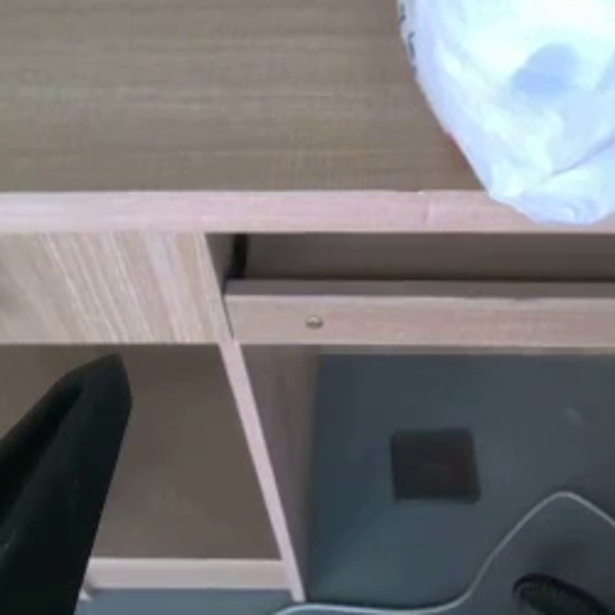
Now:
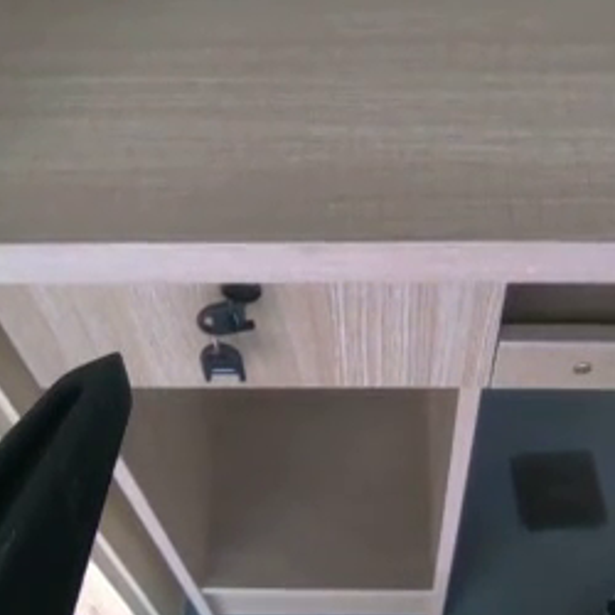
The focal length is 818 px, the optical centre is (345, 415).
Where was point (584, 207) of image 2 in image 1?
[256, 159]
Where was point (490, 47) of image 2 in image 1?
[214, 16]
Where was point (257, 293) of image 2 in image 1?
out of view
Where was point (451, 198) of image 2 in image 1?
[133, 151]
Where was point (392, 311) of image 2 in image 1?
[107, 263]
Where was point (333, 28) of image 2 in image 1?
out of view
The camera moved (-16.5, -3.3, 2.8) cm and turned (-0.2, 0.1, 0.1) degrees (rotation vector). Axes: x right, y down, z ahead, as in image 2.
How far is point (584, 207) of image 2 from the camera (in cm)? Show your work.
Same point in image 1: (256, 159)
Lens distortion: small
Without the rotation = (256, 159) rotated by (0.2, -0.1, -0.1) degrees = (254, 156)
Disparity in x = 254 - 584 = -330 px
Pixels from centre = 254 - 345 = -91 px
Depth = (focal length * move right - pixels from centre * move ahead) / disparity = (818 * (-16.5) - (-91) * 2.8) / (-330) = (-13497 - (-254.8)) / (-330) = -13242.2 / (-330) = 40.1 cm
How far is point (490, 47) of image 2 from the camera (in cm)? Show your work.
Same point in image 1: (214, 16)
Lens distortion: small
Without the rotation = (214, 16) rotated by (0.2, -0.1, -0.1) degrees = (212, 13)
Disparity in x = 212 - 490 = -278 px
Pixels from centre = 212 - 345 = -133 px
Depth = (focal length * move right - pixels from centre * move ahead) / disparity = (818 * (-16.5) - (-133) * 2.8) / (-278) = (-13497 - (-372.4)) / (-278) = -13124.6 / (-278) = 47.2 cm
